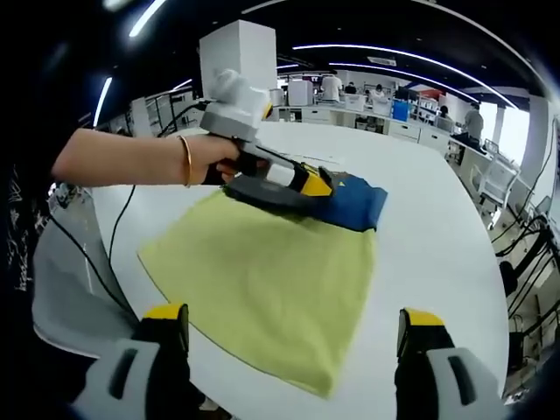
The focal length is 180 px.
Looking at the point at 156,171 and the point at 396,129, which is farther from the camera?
the point at 396,129

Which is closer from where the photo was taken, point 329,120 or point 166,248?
point 166,248

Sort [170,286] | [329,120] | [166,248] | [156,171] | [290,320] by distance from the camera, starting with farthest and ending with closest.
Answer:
[329,120], [166,248], [170,286], [290,320], [156,171]

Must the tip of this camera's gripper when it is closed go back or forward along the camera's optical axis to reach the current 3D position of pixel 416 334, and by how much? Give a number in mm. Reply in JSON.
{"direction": "back", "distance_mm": 65}

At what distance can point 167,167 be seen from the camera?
14.6cm

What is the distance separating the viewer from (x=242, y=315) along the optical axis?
18.7cm

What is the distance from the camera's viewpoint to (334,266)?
23.5 centimetres

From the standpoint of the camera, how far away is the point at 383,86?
4.35 meters

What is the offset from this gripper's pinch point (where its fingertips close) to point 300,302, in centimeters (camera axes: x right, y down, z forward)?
(0.1, 3.6, 7.1)

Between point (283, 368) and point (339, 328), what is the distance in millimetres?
73

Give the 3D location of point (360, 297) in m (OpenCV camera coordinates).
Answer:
(0.085, 0.088, 0.197)

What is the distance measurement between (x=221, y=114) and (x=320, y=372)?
0.916 feet

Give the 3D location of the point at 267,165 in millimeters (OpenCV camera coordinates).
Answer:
(-25, -65, 200)

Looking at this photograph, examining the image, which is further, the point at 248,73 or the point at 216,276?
the point at 248,73

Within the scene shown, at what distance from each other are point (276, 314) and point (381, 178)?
0.41 m

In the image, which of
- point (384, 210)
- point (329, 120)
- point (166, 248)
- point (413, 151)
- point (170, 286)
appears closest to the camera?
point (170, 286)

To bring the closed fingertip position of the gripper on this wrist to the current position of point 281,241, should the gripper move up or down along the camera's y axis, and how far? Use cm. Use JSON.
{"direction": "up", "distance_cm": 2.9}

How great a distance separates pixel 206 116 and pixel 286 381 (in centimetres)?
28.8

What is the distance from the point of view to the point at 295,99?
2116 millimetres

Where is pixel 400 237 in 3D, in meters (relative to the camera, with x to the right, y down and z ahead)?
(0.186, 0.024, 0.270)

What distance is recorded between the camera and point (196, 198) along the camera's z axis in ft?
1.30

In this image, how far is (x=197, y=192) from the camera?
0.42 m

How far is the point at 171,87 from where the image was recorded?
12.855 feet

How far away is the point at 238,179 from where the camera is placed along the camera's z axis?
16.99 inches

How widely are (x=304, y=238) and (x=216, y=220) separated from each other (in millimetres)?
168

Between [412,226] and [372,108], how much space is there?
7.900ft

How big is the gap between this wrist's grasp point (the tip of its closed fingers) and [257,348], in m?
0.09
